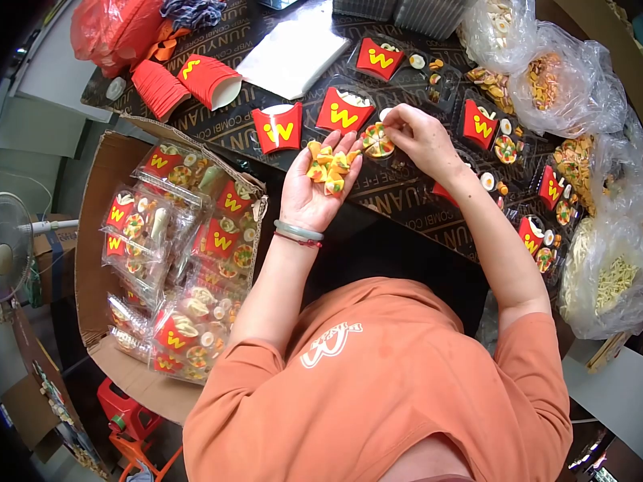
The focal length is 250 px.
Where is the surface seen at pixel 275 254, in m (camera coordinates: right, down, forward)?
(-0.058, 0.017, 0.312)

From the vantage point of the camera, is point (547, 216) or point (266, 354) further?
point (547, 216)

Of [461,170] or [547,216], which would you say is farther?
[547,216]

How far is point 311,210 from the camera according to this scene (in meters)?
0.306

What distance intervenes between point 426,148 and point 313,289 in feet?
1.340

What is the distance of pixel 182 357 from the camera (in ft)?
1.530

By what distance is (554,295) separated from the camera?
0.391 meters

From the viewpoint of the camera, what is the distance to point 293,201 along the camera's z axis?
0.308m

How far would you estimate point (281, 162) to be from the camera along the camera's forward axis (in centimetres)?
38.1

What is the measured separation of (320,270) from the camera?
0.575 metres

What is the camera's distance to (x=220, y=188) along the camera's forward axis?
0.549m

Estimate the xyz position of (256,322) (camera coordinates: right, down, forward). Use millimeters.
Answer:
(-89, 108, 312)

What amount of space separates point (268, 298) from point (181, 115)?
381mm

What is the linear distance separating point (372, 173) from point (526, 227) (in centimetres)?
31.8

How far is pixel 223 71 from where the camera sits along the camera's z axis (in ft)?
1.099

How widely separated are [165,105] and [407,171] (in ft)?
1.501

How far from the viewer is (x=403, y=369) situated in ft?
0.639

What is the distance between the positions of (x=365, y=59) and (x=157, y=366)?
0.817m

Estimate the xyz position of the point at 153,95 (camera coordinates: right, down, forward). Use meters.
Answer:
(-0.342, -0.288, 0.341)

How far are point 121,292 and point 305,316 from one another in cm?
67.7
